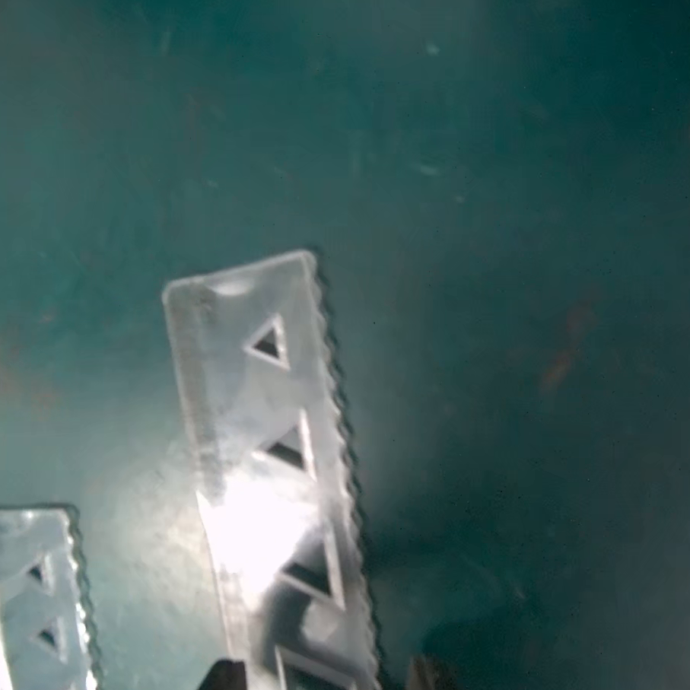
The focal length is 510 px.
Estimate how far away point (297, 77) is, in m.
0.09
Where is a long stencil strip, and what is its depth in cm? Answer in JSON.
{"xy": [246, 322], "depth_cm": 10.0}
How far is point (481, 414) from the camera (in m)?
0.09
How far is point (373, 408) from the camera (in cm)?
9.6
